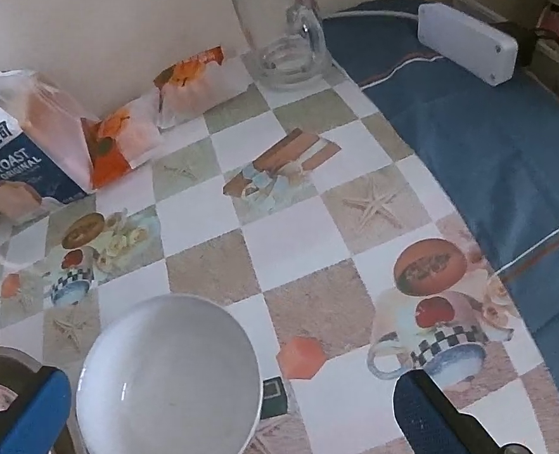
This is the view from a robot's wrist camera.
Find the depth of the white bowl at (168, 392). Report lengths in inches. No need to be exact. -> 9
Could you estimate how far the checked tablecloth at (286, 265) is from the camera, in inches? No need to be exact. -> 11
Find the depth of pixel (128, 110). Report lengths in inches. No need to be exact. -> 14
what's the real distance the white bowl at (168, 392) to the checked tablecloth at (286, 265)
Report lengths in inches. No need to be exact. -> 5
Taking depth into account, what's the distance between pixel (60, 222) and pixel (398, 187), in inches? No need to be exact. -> 13
